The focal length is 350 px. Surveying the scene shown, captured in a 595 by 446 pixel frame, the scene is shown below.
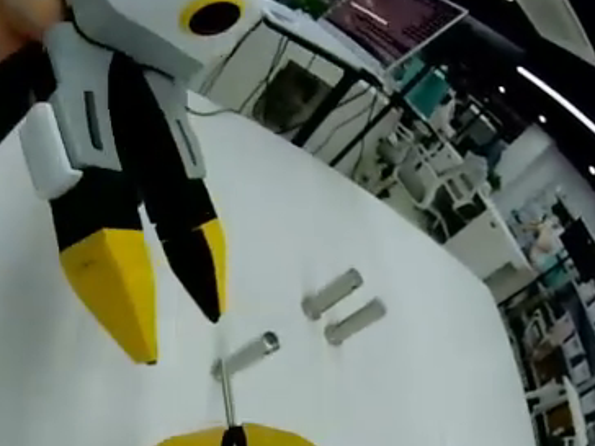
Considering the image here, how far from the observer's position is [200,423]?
0.192 metres

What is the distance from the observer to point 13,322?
0.149 meters

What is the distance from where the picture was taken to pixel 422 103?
5.705 feet

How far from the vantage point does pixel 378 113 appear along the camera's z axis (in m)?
1.859

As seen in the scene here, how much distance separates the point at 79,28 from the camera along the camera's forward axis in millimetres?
99

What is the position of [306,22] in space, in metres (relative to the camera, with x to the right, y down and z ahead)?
(0.041, -0.443, 0.672)

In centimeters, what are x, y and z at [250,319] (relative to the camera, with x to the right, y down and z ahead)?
(-3.8, 8.1, 28.2)

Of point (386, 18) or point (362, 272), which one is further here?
point (386, 18)

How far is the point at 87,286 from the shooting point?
0.313 feet

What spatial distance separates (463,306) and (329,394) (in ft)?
1.737

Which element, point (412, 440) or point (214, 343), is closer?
point (214, 343)

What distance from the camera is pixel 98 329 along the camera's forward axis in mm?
188

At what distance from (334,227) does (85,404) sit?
38.7cm

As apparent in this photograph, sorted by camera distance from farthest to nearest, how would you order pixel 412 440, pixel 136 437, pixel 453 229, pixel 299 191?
pixel 453 229 → pixel 299 191 → pixel 412 440 → pixel 136 437

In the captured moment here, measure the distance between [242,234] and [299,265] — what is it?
0.074 m

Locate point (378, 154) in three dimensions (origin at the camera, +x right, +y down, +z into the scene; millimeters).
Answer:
(630, -531, 2580)

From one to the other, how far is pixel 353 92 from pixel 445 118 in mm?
2216

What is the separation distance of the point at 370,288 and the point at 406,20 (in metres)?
0.546

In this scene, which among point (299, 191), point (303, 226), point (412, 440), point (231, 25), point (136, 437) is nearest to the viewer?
point (231, 25)

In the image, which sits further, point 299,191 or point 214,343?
point 299,191

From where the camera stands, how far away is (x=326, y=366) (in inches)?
11.97

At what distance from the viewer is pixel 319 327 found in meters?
0.333

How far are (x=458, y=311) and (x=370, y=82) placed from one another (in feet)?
1.552
